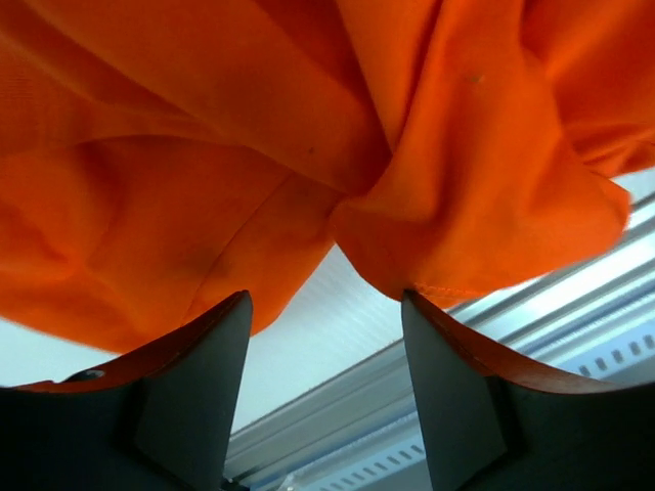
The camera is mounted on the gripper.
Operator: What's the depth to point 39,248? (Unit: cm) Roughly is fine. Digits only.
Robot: 17
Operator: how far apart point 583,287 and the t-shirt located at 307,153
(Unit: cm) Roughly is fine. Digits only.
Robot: 19
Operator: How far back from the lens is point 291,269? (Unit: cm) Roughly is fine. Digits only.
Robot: 17
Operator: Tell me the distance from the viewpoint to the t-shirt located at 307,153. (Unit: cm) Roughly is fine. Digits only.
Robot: 13
